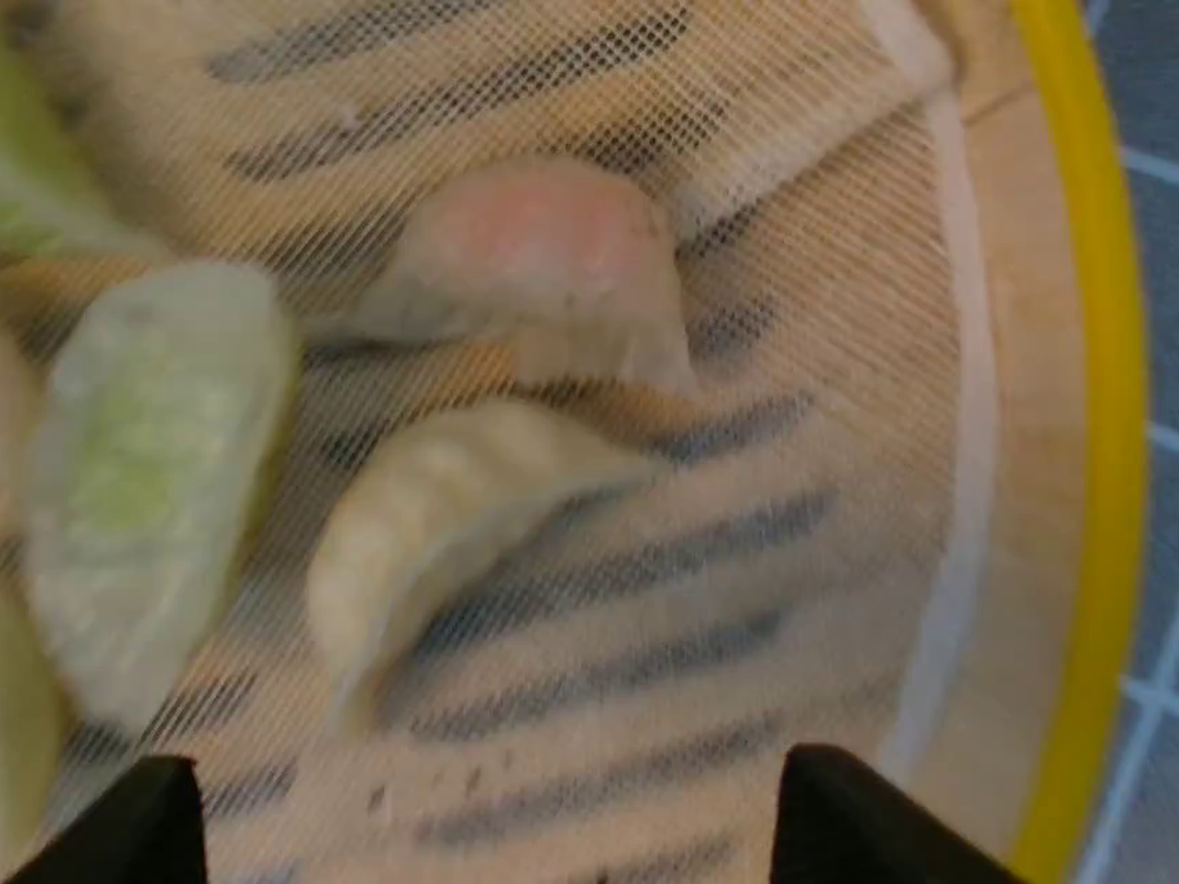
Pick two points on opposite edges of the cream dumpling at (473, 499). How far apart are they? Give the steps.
Actual size ≈ 4.7 cm
Endpoints: (308, 638), (571, 418)
Apparent size = √((571 − 308)² + (638 − 418)²) = 343 px
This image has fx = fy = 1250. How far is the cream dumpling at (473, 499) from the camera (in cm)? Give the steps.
Distance = focal length × actual size ÷ apparent size = 1250 × 4.7 ÷ 343 = 17.1 cm
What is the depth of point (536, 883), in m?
0.174
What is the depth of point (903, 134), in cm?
15.9
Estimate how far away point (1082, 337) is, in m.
0.146
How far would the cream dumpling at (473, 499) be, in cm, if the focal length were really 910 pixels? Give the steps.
Distance = focal length × actual size ÷ apparent size = 910 × 4.7 ÷ 343 = 12.5 cm
